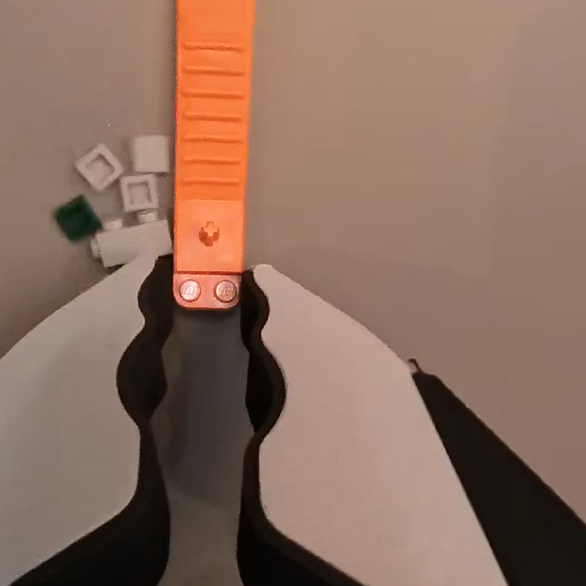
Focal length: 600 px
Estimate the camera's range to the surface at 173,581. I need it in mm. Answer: 175 mm
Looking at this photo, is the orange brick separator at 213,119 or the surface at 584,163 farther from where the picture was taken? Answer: The surface at 584,163
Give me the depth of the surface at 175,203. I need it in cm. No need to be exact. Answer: 13 cm
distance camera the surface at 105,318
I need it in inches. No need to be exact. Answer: 4 in
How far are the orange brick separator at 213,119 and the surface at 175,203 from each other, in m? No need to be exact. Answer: 0.02 m
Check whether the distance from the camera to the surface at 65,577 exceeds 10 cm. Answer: Nope
